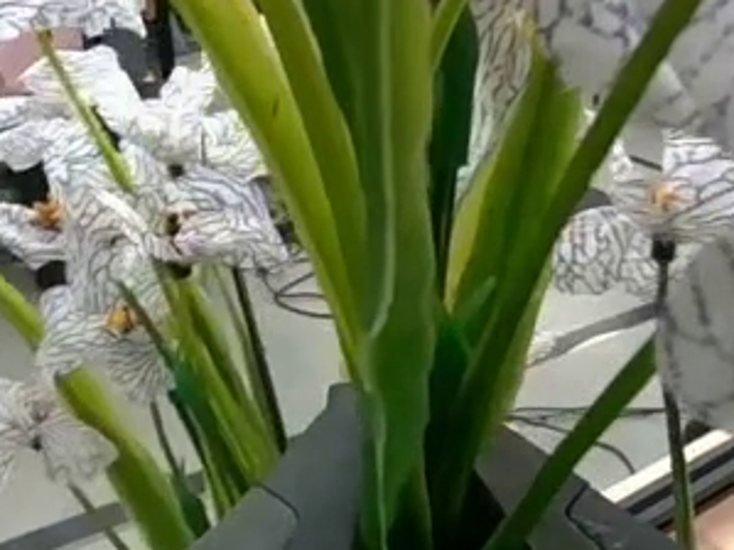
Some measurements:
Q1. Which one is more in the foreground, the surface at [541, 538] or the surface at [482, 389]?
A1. the surface at [541, 538]

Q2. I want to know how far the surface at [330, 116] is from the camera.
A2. 0.08 m

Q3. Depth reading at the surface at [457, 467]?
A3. 0.08 m

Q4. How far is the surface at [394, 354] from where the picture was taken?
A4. 0.08 m

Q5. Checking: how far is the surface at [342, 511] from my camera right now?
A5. 0.07 m

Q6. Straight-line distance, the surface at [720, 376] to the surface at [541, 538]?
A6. 0.02 m

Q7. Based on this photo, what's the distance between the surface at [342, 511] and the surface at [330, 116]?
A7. 0.04 m

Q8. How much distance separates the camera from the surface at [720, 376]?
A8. 0.07 m

